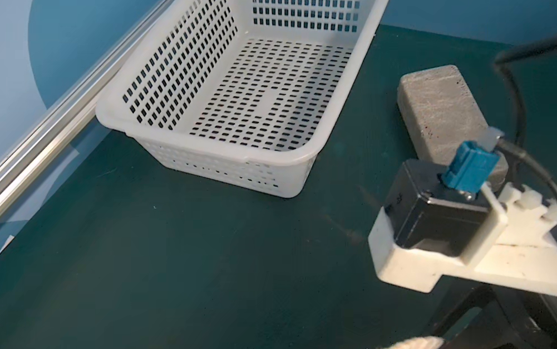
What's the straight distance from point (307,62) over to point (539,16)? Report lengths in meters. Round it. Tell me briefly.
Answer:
The vector from point (307,62) to point (539,16) has a length of 0.30 meters.
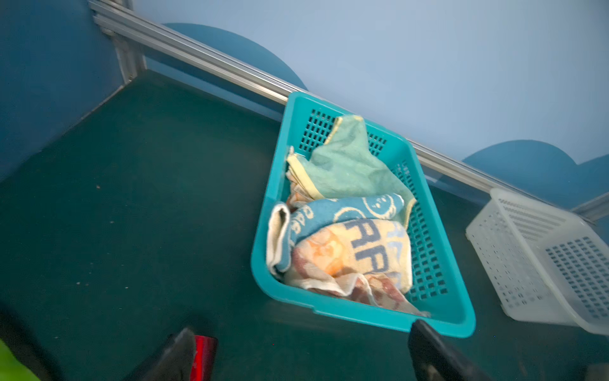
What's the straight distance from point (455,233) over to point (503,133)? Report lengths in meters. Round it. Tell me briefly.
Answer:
The vector from point (455,233) to point (503,133) has a length of 0.22 meters.
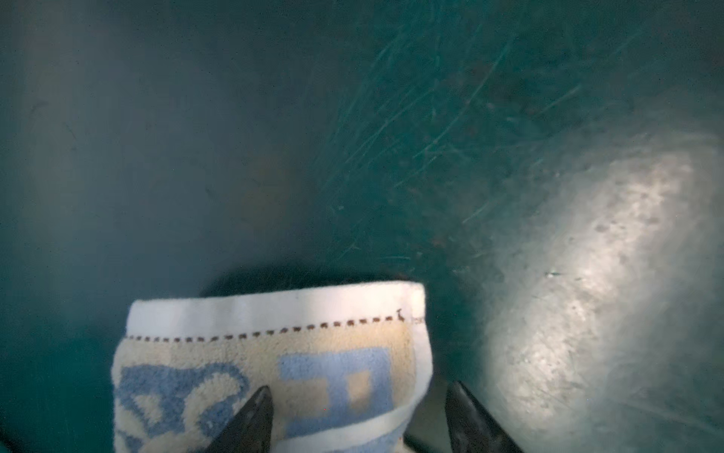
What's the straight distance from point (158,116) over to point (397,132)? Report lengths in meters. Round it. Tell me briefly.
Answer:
The vector from point (158,116) to point (397,132) has a length of 0.11 meters.
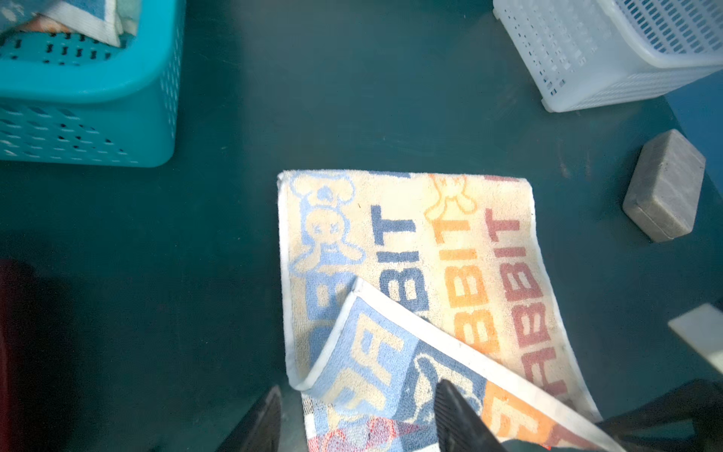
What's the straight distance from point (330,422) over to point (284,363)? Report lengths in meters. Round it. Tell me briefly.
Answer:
The vector from point (330,422) to point (284,363) has a length of 0.05 meters.
